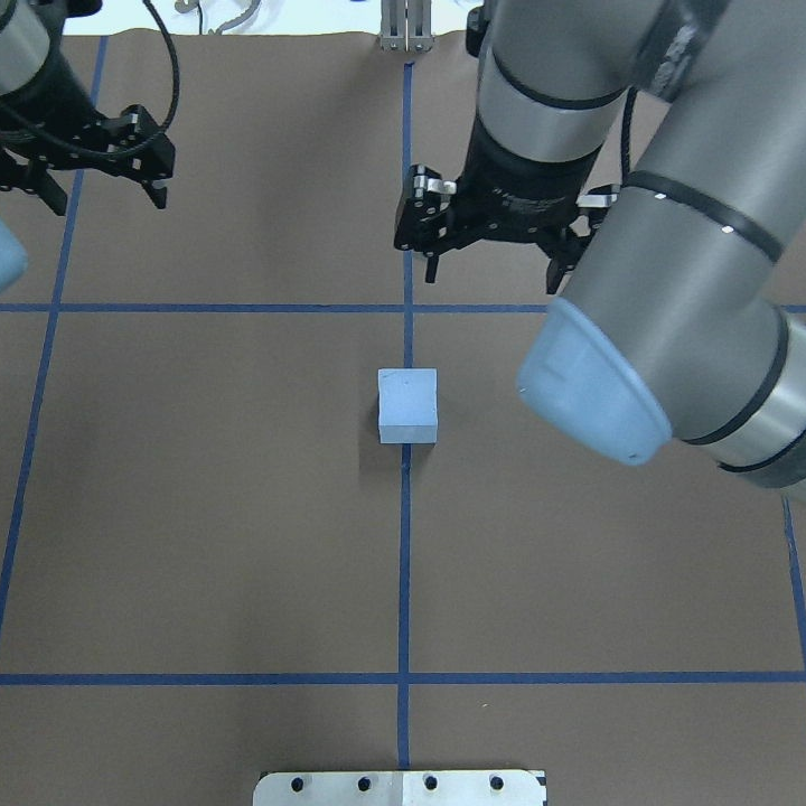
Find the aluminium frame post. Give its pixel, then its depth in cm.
(405, 25), 99.2 cm
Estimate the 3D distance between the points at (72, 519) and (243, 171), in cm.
45.7
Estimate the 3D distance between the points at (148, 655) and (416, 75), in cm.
76.3
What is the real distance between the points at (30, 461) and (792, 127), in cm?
78.4
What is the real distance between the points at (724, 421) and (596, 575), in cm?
48.0
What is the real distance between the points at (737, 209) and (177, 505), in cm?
66.1
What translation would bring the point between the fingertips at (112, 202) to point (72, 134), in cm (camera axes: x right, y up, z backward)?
1.9, 1.8, 12.1
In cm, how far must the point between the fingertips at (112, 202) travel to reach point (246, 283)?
22.9
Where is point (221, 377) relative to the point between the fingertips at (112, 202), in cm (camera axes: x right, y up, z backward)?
5.1, -15.0, -17.3
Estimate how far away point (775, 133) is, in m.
0.307
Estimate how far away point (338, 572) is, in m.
0.792
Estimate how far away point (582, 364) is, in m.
0.331
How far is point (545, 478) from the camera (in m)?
0.828
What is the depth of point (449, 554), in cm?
80.0
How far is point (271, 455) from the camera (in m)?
0.832
